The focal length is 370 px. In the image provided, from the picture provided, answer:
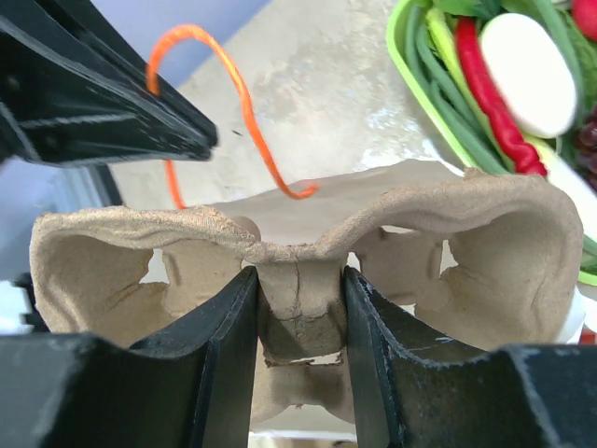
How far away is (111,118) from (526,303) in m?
0.189

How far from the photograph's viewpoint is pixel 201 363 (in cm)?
6.1

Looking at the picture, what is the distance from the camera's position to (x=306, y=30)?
1.706 feet

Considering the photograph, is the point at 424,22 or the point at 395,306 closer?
the point at 395,306

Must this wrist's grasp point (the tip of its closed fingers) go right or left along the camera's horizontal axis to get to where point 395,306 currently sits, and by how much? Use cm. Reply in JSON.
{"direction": "right", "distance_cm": 2.6}

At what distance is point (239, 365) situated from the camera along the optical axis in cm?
9.4

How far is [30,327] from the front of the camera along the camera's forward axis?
1.308ft

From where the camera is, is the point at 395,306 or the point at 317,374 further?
the point at 317,374

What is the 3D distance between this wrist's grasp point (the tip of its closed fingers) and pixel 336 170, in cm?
33.5

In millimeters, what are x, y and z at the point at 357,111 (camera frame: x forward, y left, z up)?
(471, -66, 152)

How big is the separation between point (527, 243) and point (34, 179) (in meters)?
0.766

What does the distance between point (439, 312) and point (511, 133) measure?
9.55 inches

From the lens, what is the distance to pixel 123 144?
0.174 m

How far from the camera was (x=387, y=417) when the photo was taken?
0.068m

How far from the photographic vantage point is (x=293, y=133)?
1.642 feet

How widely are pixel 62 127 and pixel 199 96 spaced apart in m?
0.446

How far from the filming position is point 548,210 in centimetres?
12.4

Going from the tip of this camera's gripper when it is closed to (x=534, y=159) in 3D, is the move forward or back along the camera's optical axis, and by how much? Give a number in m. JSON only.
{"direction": "forward", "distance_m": 0.164}

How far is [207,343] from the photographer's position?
0.071 meters

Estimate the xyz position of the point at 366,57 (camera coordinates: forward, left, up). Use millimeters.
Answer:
(478, -79, 226)

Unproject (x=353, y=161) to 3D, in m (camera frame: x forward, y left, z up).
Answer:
(0.462, -0.059, 0.085)

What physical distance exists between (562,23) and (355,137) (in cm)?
22.8

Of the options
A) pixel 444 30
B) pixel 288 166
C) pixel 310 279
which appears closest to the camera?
pixel 310 279

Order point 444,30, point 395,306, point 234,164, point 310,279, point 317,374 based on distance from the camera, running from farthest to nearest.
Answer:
point 234,164 → point 444,30 → point 317,374 → point 310,279 → point 395,306

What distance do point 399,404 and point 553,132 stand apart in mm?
352

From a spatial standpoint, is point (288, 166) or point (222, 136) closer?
point (288, 166)

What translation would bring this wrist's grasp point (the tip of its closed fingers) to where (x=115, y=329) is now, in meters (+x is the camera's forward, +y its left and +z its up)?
(0.004, 0.079, -0.024)
